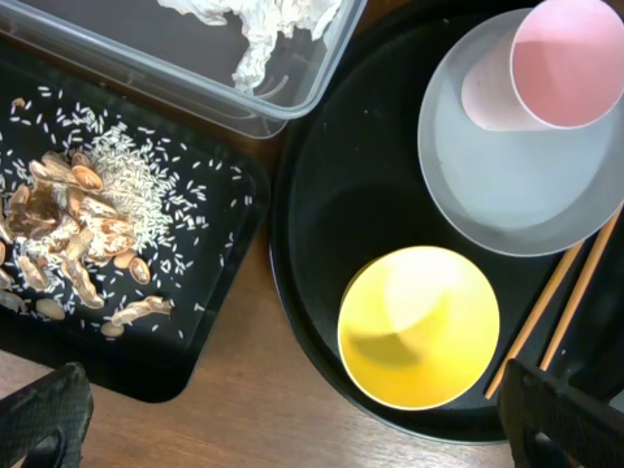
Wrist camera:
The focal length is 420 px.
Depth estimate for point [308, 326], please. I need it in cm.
33.6 cm
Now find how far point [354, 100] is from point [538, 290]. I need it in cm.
22.4 cm
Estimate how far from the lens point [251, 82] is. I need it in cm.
30.3 cm
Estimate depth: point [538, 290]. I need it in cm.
36.4 cm
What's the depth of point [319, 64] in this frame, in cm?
30.2 cm
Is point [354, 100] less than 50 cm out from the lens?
yep
